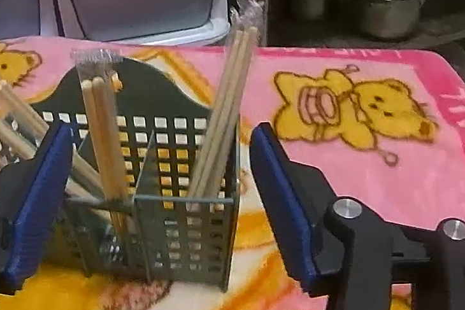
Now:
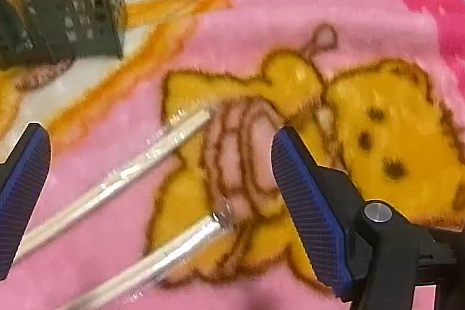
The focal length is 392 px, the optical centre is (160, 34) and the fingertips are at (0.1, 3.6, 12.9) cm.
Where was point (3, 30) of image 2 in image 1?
[94, 247]
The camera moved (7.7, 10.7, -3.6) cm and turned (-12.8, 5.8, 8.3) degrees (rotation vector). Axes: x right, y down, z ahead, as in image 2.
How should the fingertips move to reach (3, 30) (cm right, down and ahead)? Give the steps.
Same point in image 1: (94, 247)
Lens distortion: too large to triangulate
Depth ~ 31.2 cm
Right of the camera ~ -13.2 cm
Down from the camera ~ -0.3 cm
From the fingertips = (right, down, depth) - fingertips = (-13.2, -0.3, 31.2) - (0.1, 3.6, 12.9) = (-13.3, -3.9, 18.3) cm
Would closing now pinch that exact spot? no
